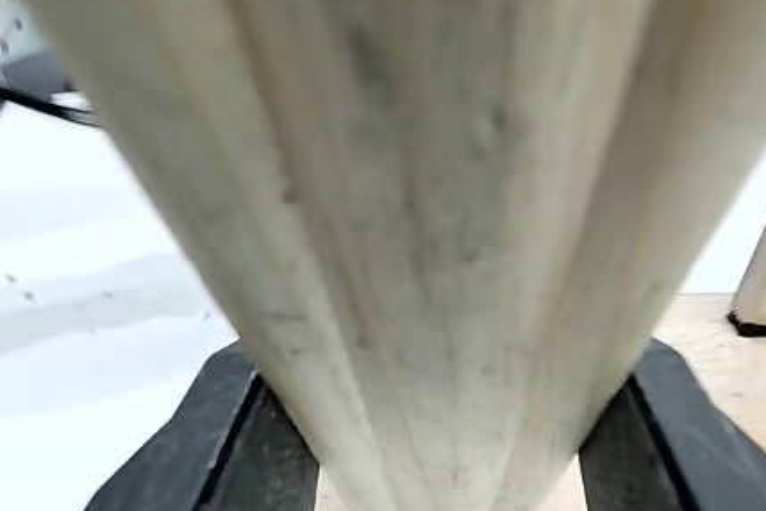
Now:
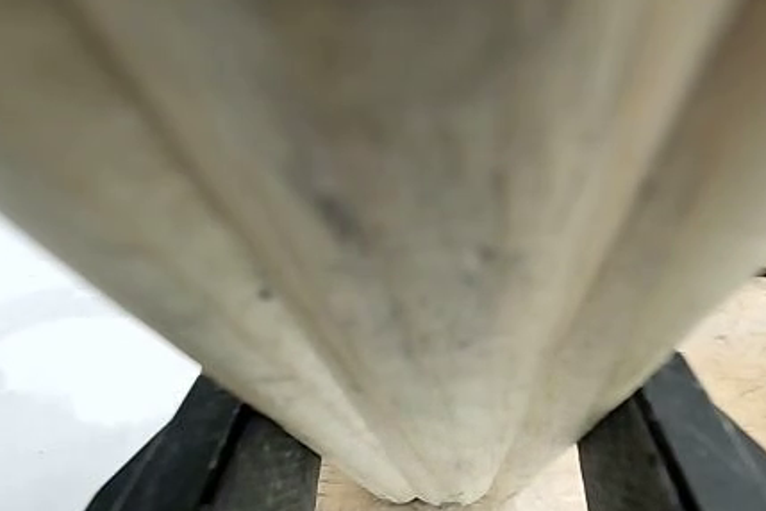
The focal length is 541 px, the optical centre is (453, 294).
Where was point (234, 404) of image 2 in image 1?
on the gripper
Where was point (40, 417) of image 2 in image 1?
hidden
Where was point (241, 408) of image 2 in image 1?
on the gripper
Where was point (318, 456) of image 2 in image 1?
on the gripper
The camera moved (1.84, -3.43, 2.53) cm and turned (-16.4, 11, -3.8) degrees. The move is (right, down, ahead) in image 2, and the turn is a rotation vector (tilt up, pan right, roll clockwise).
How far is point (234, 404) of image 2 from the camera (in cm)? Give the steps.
In image 1: it moves with the camera, so can't triangulate
Depth ≈ 6.6 cm
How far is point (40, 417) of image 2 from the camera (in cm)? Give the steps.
In image 1: hidden, so can't triangulate
Depth ≈ 16.4 cm
